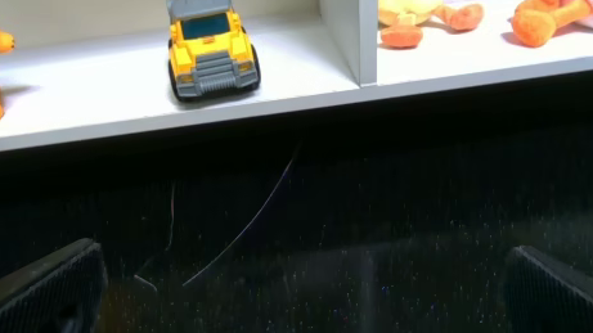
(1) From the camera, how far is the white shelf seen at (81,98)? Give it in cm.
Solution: 32.0 cm
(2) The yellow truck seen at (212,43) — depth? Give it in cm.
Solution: 28.2 cm
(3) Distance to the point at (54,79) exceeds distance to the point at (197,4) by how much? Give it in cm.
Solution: 7.3 cm
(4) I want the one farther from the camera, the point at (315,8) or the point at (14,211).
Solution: The point at (315,8)
